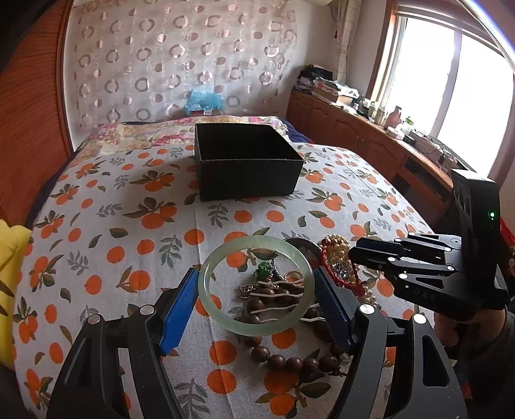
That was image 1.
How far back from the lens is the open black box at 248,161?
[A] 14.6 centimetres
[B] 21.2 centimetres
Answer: [B]
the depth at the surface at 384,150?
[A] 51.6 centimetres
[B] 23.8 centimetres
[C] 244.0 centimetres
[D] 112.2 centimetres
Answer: [D]
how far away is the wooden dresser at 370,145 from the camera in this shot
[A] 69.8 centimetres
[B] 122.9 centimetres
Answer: [B]
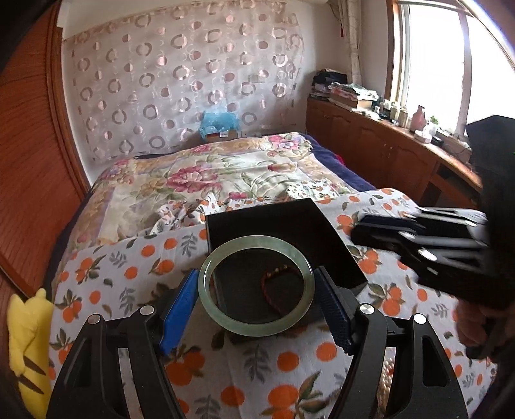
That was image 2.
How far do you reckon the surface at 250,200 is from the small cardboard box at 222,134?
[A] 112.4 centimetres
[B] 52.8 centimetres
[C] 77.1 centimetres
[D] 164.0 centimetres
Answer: [A]
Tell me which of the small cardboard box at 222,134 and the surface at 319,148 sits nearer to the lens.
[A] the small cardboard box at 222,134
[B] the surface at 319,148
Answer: [B]
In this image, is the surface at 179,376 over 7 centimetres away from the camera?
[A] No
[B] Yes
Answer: [B]
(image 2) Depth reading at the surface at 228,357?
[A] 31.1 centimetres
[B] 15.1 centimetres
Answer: [B]
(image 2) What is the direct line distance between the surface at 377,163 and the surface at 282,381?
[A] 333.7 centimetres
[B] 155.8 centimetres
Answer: [B]
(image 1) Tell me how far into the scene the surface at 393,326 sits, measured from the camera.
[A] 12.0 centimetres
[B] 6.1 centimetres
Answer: [B]
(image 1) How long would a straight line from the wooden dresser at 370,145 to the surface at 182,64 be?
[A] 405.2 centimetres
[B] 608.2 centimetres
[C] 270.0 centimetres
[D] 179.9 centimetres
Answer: [D]
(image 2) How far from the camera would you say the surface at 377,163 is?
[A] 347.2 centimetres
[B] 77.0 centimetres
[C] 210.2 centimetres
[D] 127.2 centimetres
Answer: [D]
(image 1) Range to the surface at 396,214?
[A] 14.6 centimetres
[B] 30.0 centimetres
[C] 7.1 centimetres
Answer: [B]
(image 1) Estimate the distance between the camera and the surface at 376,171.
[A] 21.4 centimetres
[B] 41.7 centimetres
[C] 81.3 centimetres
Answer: [B]
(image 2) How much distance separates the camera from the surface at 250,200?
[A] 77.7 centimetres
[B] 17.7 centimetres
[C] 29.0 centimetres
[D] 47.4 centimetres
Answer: [A]
